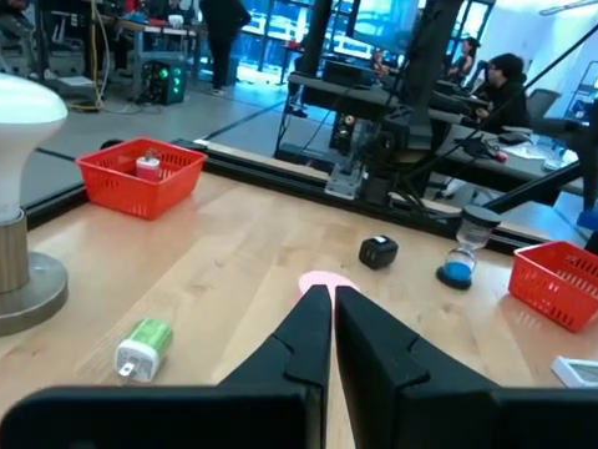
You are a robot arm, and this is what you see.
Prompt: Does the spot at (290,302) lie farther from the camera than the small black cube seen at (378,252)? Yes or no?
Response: no

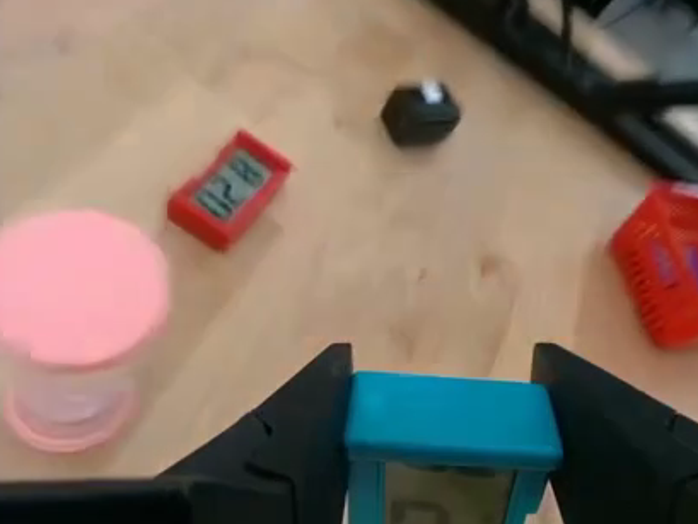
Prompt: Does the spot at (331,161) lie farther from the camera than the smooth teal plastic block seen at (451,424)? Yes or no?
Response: yes

